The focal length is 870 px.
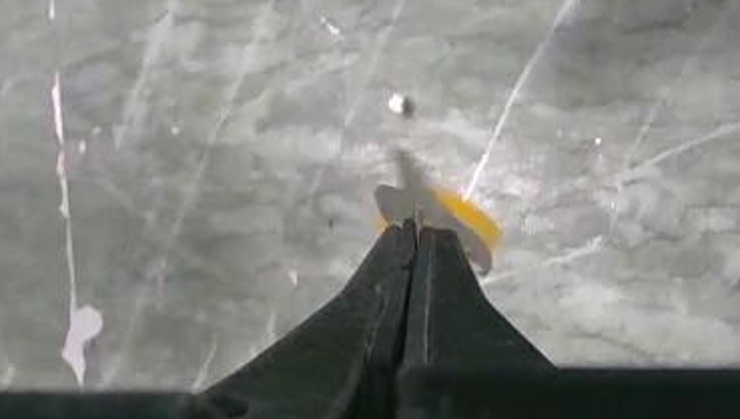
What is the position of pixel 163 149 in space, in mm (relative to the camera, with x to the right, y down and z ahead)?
(-64, -19, 280)

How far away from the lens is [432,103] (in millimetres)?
241

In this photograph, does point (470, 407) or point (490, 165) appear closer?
point (470, 407)

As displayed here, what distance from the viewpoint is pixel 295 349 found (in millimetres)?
92

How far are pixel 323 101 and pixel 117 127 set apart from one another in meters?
0.07

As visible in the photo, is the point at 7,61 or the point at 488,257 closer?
the point at 488,257

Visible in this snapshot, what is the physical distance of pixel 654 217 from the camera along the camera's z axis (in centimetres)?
22.9

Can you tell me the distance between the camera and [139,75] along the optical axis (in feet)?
0.90

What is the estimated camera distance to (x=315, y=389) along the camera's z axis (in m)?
0.08

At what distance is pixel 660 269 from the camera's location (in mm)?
233

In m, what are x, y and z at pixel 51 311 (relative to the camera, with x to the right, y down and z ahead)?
(-0.111, 0.035, 0.323)

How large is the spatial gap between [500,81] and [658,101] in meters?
0.04

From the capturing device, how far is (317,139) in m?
0.26

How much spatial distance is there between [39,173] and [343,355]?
0.24 meters

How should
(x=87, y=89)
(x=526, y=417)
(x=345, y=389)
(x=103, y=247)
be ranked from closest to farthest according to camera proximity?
(x=526, y=417), (x=345, y=389), (x=87, y=89), (x=103, y=247)

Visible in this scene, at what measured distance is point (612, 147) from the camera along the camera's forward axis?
22.6cm

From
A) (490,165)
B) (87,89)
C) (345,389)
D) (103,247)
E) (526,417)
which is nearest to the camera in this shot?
(526,417)

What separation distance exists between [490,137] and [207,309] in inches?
4.57

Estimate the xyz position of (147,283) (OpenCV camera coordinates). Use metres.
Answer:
(-0.073, 0.024, 0.302)

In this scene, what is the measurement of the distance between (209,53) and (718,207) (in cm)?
15.2

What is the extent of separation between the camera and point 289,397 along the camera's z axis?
0.257ft

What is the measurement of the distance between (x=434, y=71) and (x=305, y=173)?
5.3cm
